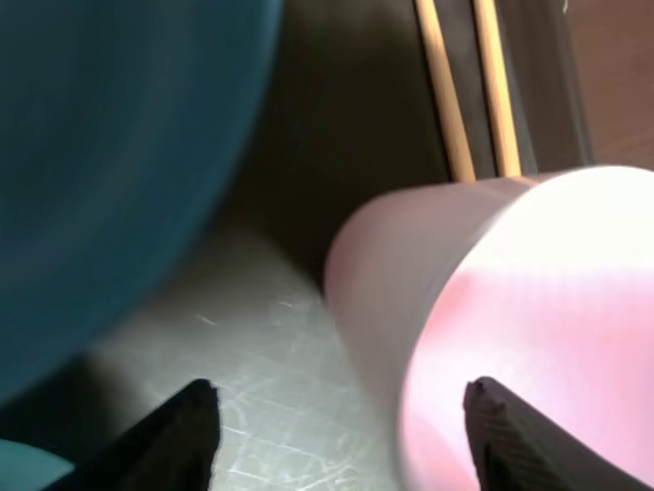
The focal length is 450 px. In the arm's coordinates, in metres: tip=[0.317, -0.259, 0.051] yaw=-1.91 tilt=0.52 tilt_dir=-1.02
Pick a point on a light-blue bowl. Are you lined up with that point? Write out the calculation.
Light-blue bowl: at (80, 98)
Spot straight below the gripper: (277, 335)
Error right in the image ≈ -0.057 m
Error up in the image ≈ 0.072 m
Image right, in the arm's axes = (cos(yaw), sin(yaw)) = (cos(-1.91), sin(-1.91)) = (-0.333, -0.943)
Image up, in the arm's axes = (-sin(yaw), cos(yaw)) = (0.943, -0.333)
Move = error right · image right + error up · image up = -0.057 · (-0.333, -0.943) + 0.072 · (0.943, -0.333) = (0.087, 0.030) m
Goal = tip + move = (0.317, -0.259) + (0.087, 0.030) = (0.404, -0.229) m
Distance to move = √(0.087² + 0.030²) = 0.092 m
Lined up (within 0.02 m)? 0.092 ≥ 0.02, so no
